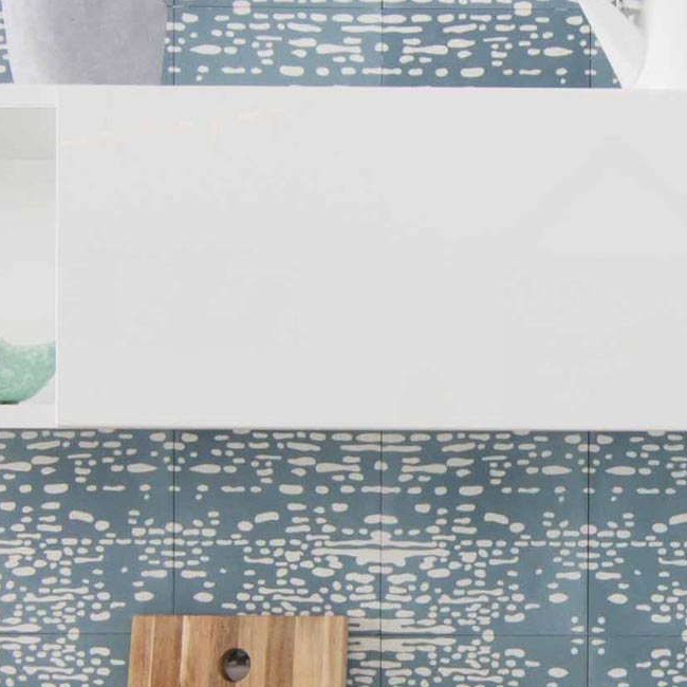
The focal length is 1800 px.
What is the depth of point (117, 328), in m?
1.541
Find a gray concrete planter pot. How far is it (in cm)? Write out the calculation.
Position in the image: (84, 33)
Edges: (4, 24), (163, 41)
Size in pixels = √((163 − 4)² + (41 − 24)²) = 160 px
Physical size ≈ 14.0 cm
Depth = focal length × physical size ÷ size in pixels = 1800 × 14.0 ÷ 160 = 157.5 cm
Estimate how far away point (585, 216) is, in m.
1.543
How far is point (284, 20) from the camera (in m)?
1.808
